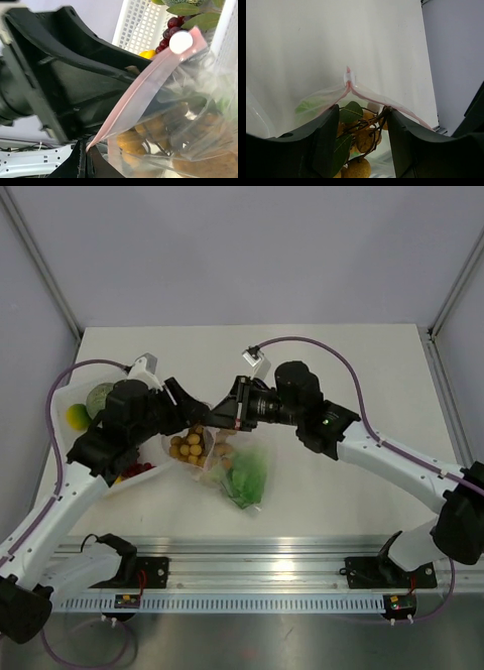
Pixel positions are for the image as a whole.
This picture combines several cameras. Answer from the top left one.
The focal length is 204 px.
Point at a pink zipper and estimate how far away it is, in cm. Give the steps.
Location: (145, 90)
Edges: (95, 144), (199, 30)
Size in pixels = √((199 − 95)² + (144 − 30)²) = 154 px
Physical size ≈ 9.9 cm
Depth = focal length × physical size ÷ size in pixels = 204 × 9.9 ÷ 154 = 13.1 cm
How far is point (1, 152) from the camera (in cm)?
46.0
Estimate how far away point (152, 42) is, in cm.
50.5
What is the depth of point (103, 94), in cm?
14.6
